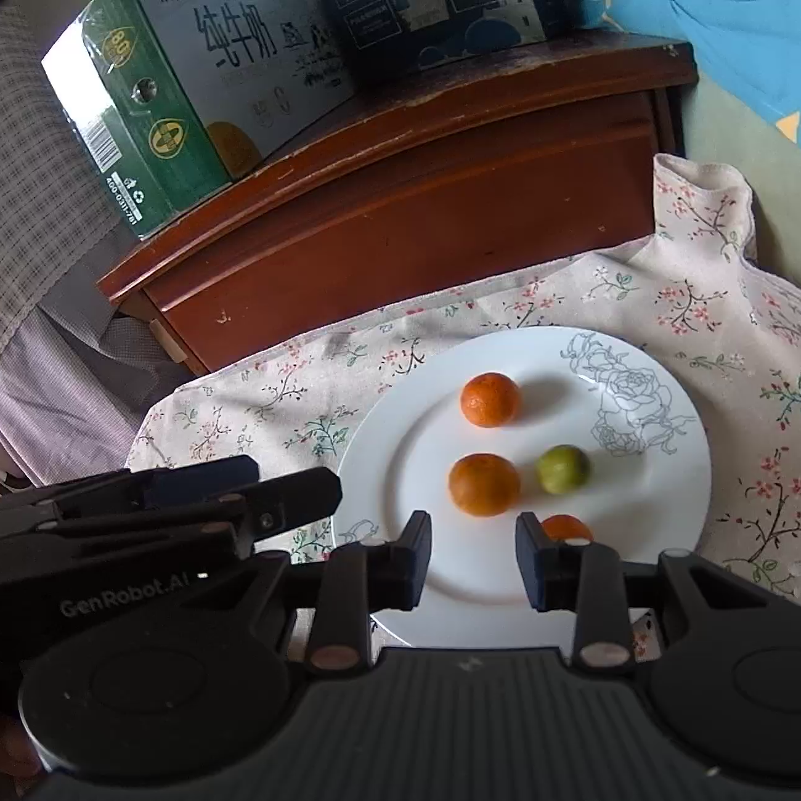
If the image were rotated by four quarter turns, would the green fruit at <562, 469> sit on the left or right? right
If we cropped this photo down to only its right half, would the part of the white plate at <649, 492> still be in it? yes
